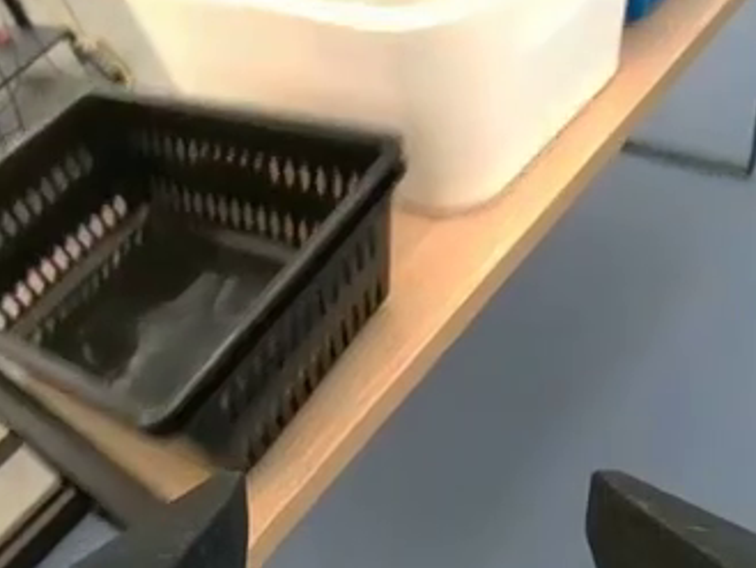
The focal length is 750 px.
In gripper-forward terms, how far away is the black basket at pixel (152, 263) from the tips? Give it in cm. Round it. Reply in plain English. To be level with the black basket at pixel (152, 263), the gripper must still advance 20 cm.
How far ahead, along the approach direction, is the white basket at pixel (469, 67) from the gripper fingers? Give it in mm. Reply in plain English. For the fingertips to be even with the white basket at pixel (469, 67), the arm must advance 157 mm.
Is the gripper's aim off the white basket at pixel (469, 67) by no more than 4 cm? No.
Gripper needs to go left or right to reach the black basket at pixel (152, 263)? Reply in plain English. To center on the black basket at pixel (152, 263), the arm must translate left.
